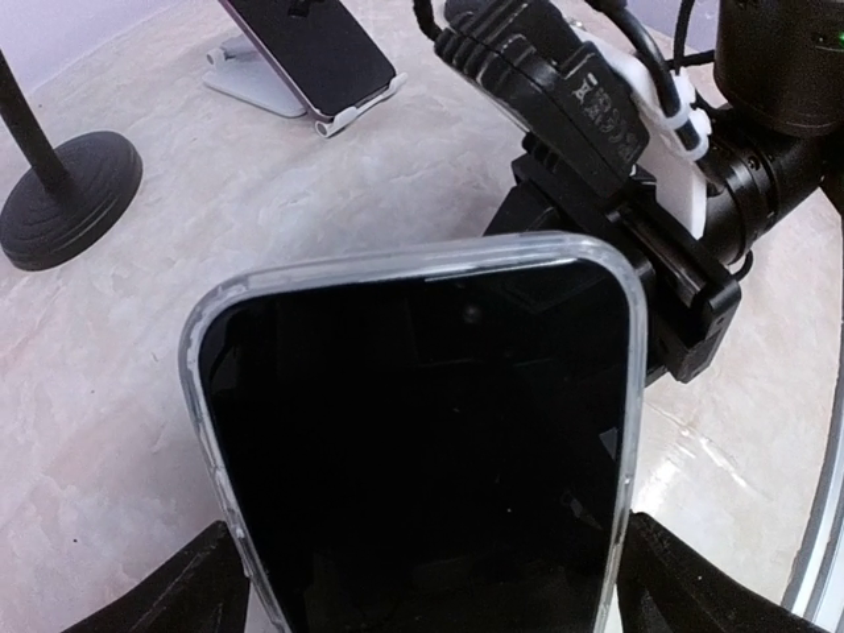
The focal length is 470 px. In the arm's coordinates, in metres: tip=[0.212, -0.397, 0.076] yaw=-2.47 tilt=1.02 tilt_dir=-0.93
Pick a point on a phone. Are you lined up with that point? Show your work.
Phone: at (420, 425)
Where the gripper would land if lowered vertically: (428, 547)
Gap right in the image ≈ -0.003 m
Gap up in the image ≈ 0.016 m
Image right, in the arm's axes = (cos(yaw), sin(yaw)) = (cos(-2.47), sin(-2.47)) = (-0.783, -0.622)
Image up, in the arm's axes = (-sin(yaw), cos(yaw)) = (0.622, -0.783)
Move = gap right × image right + gap up × image up = -0.003 × (-0.783, -0.622) + 0.016 × (0.622, -0.783) = (0.012, -0.011) m
New position = tip + move = (0.212, -0.397) + (0.012, -0.011) = (0.224, -0.408) m
Distance to move = √(0.012² + (-0.011)²) = 0.016 m
Lined up (within 0.02 m)? 0.016 < 0.02, so yes
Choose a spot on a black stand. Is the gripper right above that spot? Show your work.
Black stand: at (77, 190)
Where the gripper would land if lowered vertically: (428, 547)
Gap right in the image ≈ -0.209 m
Gap up in the image ≈ 0.180 m
Image right, in the arm's axes = (cos(yaw), sin(yaw)) = (cos(-2.47), sin(-2.47)) = (-0.783, -0.622)
Image up, in the arm's axes = (-sin(yaw), cos(yaw)) = (0.622, -0.783)
Move = gap right × image right + gap up × image up = -0.209 × (-0.783, -0.622) + 0.180 × (0.622, -0.783) = (0.276, -0.011) m
New position = tip + move = (0.212, -0.397) + (0.276, -0.011) = (0.488, -0.408) m
Distance to move = √(0.276² + (-0.011)²) = 0.276 m
Lined up (within 0.02 m)? 0.276 ≥ 0.02, so no
